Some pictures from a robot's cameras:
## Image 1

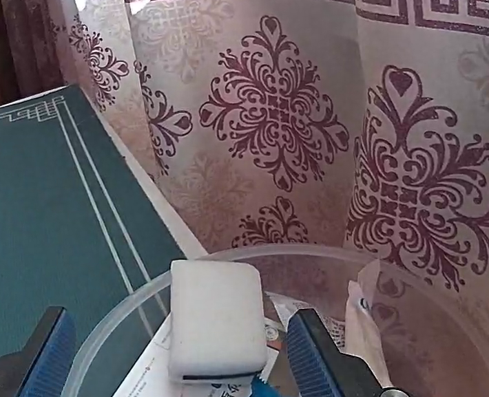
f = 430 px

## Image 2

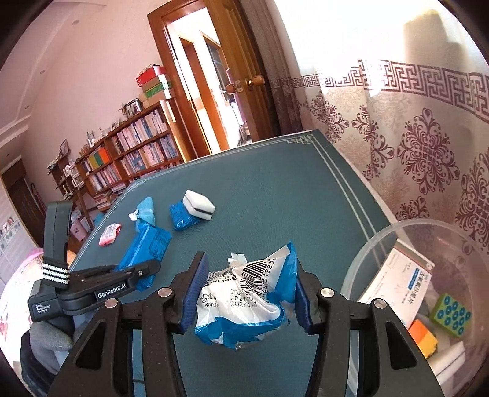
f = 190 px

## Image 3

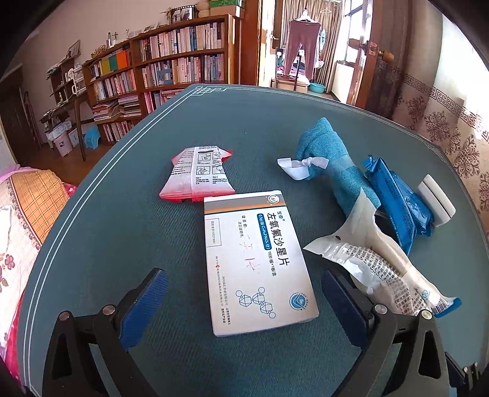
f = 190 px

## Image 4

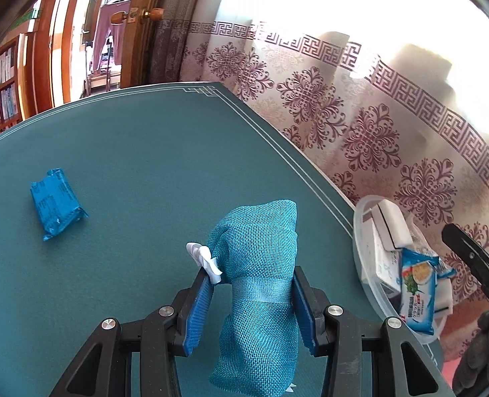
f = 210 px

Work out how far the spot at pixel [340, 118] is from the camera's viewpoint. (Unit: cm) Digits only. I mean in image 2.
38.3
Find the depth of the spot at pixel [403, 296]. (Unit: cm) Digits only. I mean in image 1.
23.9
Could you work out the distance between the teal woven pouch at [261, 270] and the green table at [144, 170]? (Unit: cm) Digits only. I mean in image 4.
19.3
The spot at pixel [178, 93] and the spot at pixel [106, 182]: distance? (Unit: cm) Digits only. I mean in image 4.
29.3
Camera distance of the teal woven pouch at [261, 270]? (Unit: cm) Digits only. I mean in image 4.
9.0
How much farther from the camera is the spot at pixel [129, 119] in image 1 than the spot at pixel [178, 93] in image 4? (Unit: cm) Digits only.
11.4
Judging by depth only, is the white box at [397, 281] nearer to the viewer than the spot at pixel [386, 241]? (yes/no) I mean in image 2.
Yes.
